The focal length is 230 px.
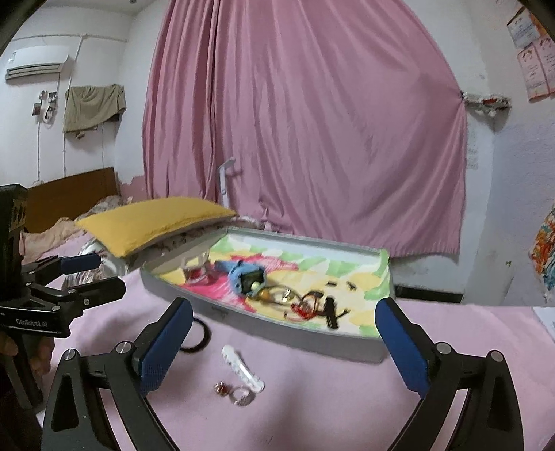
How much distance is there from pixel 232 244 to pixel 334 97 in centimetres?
108.6

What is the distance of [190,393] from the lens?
14.8 centimetres

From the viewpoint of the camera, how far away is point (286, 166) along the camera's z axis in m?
1.354

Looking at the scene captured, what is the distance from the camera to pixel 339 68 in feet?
3.388

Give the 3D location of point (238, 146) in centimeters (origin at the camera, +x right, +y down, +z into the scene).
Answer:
(-26.4, -53.7, 144.8)

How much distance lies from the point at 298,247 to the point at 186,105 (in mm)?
1596

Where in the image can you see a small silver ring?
(243, 395)

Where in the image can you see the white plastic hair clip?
[242, 368]

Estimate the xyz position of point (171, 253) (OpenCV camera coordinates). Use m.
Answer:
(-0.184, 0.047, 0.357)

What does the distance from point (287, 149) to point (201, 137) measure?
677 mm

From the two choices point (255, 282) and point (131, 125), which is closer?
point (255, 282)

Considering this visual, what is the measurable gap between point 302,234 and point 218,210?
2.121 ft

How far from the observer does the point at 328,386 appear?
0.162 metres

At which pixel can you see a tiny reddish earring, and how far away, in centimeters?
(220, 387), 15.7 centimeters

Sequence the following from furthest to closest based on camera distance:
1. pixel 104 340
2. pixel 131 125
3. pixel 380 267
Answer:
pixel 131 125
pixel 380 267
pixel 104 340

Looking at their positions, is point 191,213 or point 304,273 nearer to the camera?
point 304,273

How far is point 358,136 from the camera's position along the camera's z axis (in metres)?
1.125

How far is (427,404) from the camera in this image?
0.118 feet

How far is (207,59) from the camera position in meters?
1.250

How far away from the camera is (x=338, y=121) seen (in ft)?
3.761
